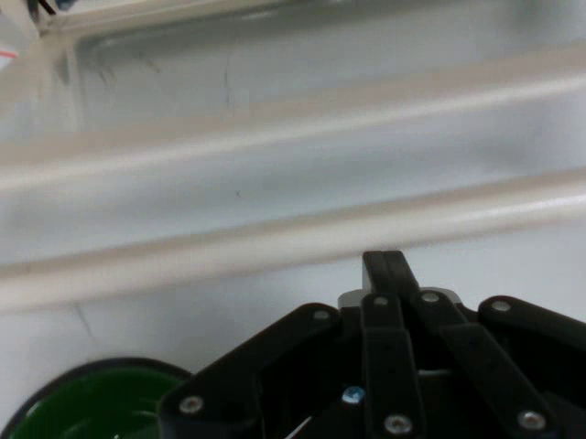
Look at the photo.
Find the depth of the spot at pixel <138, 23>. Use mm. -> 418 mm
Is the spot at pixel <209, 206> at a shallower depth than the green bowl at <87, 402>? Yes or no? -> No
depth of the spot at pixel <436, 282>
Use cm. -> 36.2 cm
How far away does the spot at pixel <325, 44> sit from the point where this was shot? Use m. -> 0.432 m
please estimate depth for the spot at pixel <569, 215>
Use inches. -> 7.9 in
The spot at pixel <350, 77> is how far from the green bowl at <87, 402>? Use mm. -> 284 mm
